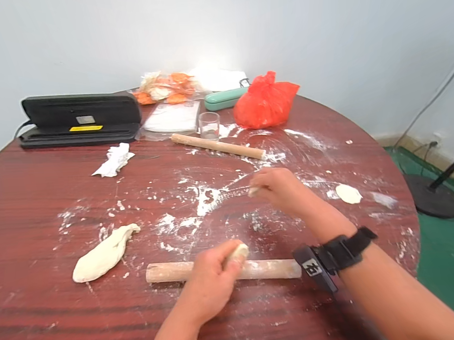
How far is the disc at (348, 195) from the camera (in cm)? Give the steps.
Edge pixels: (335, 188), (361, 199)
Actual size ≈ 7.0 cm
Apparent size = √((361 - 335)² + (199 - 188)²) = 28 px
Focal length ≈ 190 px
Depth = focal length · actual size / apparent size = 190 · 7.0 / 28 = 47.5 cm
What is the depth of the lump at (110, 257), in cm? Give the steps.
Edge pixels: (74, 281), (139, 227)
Actual size ≈ 15.3 cm
Apparent size = √((139 - 74)² + (281 - 227)²) = 85 px
Depth = focal length · actual size / apparent size = 190 · 15.3 / 85 = 34.2 cm
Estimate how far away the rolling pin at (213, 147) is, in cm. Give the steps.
Edge pixels: (170, 137), (264, 155)
Actual size ≈ 28.9 cm
Apparent size = √((264 - 170)² + (155 - 137)²) = 96 px
Depth = focal length · actual size / apparent size = 190 · 28.9 / 96 = 57.2 cm
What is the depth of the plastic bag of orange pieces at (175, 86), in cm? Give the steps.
Edge pixels: (132, 93), (208, 91)
Actual size ≈ 32.4 cm
Apparent size = √((208 - 132)² + (93 - 91)²) = 76 px
Depth = focal length · actual size / apparent size = 190 · 32.4 / 76 = 81.0 cm
